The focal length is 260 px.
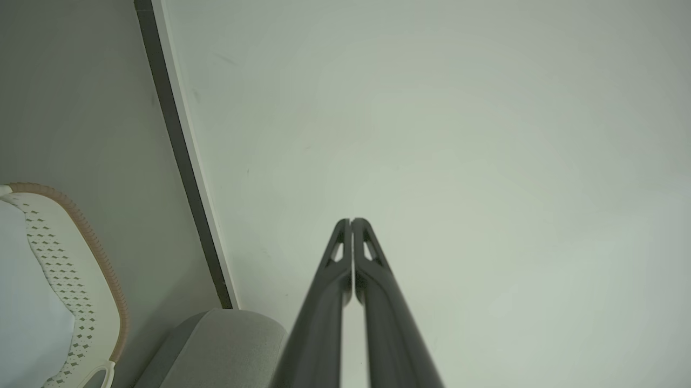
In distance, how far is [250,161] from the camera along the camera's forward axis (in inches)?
28.47

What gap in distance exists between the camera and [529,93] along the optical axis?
0.62m

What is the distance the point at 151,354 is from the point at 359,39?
912 millimetres

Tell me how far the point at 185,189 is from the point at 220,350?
1.479 feet

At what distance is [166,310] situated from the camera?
2.259 feet

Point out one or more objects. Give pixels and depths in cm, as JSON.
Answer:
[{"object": "basket", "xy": [81, 280], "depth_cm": 36.8}]

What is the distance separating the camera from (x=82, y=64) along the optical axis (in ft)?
1.47

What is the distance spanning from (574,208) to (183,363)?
111.6 cm

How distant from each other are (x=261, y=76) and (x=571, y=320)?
1.33 m

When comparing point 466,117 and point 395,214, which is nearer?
point 466,117

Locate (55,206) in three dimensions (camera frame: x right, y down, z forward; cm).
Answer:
(-34.7, 0.0, 29.4)

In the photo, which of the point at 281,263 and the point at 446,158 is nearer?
the point at 446,158

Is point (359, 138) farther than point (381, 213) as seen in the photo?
No

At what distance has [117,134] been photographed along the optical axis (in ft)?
1.76

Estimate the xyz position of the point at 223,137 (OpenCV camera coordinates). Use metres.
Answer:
(-0.328, -0.183, 0.694)

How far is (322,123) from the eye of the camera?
670 mm

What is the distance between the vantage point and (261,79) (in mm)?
626

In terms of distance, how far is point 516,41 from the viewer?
571 mm
